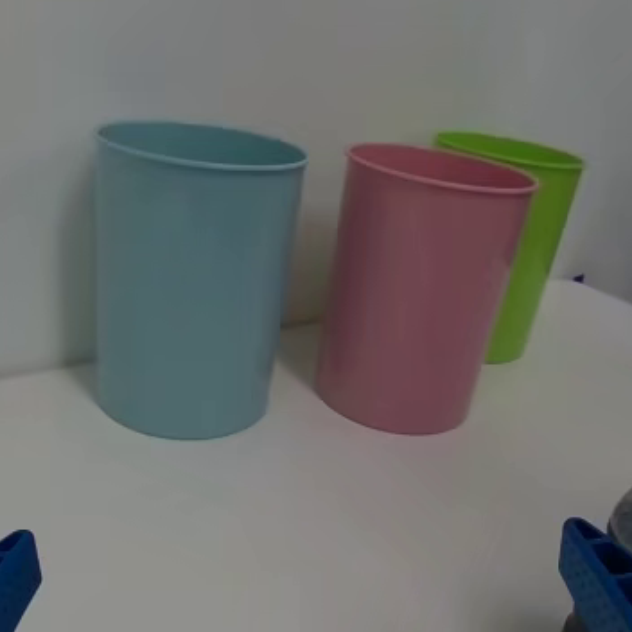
In reality, the light blue bin is 13 cm wide.
The estimate for the length of the light blue bin is 25 cm.
